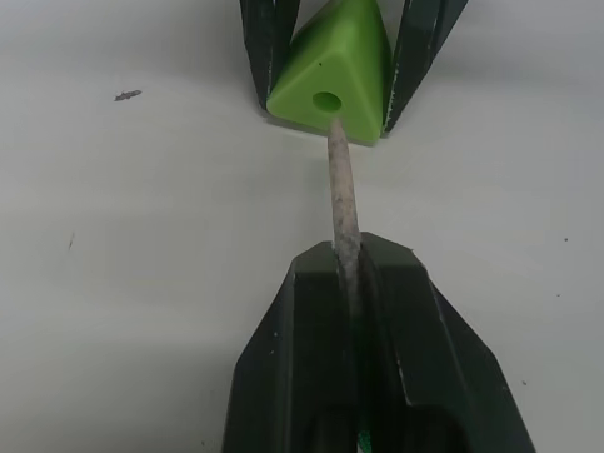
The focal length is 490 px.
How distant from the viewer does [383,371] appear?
65 mm

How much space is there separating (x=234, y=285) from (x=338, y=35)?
6.4cm

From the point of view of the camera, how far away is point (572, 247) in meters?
0.120

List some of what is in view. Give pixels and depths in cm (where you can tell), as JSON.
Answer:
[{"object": "light green block", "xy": [337, 63], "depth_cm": 11.5}, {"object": "lace", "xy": [340, 178]}]

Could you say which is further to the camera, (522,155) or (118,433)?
(522,155)

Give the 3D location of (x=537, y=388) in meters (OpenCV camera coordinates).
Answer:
(0.051, 0.035, 0.106)

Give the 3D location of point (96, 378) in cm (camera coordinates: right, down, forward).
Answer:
(-4.4, 3.2, 10.6)

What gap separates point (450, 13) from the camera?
0.371ft

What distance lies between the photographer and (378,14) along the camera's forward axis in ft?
0.433

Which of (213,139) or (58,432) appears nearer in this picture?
(58,432)

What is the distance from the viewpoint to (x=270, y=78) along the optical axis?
0.125 metres

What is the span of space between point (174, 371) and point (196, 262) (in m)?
0.025

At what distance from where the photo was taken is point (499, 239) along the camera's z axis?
0.120 m

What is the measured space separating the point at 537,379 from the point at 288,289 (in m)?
0.066

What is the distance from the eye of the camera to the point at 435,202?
0.409ft

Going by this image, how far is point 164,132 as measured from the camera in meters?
0.133

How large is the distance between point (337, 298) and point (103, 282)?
67 millimetres

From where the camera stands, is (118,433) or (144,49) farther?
(144,49)
